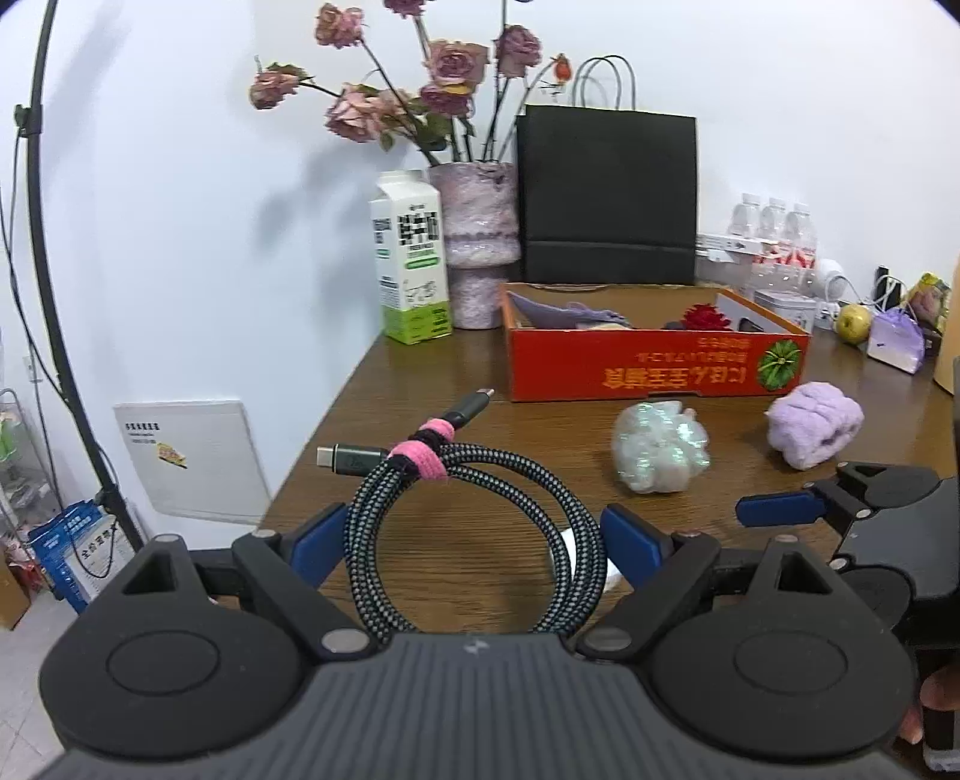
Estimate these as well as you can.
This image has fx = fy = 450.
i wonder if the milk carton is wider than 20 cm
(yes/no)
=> no
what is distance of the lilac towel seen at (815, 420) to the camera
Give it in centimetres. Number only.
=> 26.8
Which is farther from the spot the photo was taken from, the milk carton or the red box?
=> milk carton
